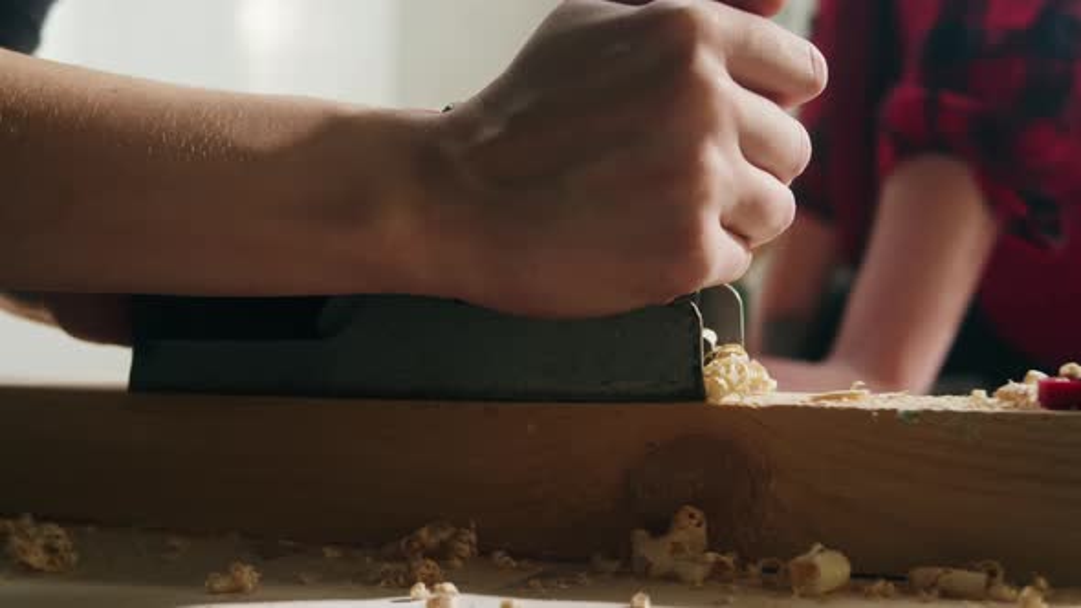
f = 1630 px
* **the hand plane at [422, 348] longest dimension:** 200 millimetres
* **depth to the hand plane at [422, 348]:** 536 millimetres
